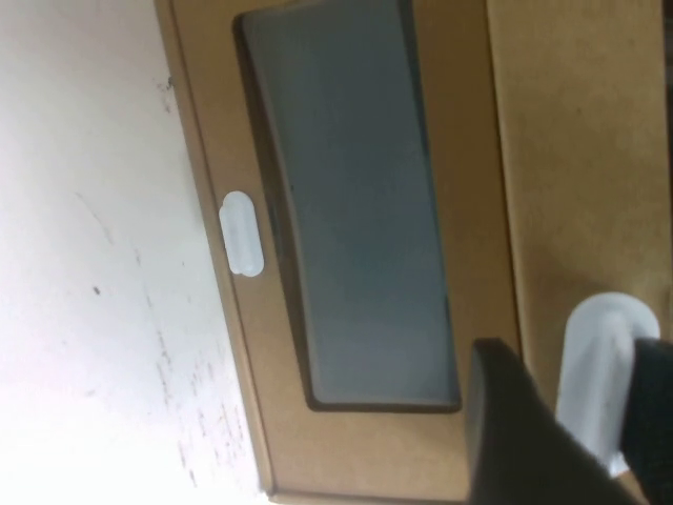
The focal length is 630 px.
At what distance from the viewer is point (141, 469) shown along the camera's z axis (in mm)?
243

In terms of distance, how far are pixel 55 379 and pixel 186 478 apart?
86mm

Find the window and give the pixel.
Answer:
(347,200)

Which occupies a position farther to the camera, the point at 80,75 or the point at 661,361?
the point at 80,75

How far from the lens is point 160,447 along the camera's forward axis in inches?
10.02

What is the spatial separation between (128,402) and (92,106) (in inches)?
4.36

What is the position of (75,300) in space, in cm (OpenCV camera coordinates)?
(-8.6, 1.4, 21.9)

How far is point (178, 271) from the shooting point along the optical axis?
10.93 inches

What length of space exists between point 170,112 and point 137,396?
0.412 feet

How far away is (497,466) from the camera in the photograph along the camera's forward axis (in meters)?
0.073

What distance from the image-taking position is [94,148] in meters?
0.235

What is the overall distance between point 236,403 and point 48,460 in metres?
0.121

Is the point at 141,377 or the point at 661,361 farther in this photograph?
the point at 141,377

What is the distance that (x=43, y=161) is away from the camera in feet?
0.694

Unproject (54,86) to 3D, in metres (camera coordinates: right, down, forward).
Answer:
(-0.094, -0.059, 0.219)

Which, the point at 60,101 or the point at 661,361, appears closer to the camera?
the point at 661,361

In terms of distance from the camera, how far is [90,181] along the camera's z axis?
23.2 centimetres

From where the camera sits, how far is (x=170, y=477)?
0.851 ft
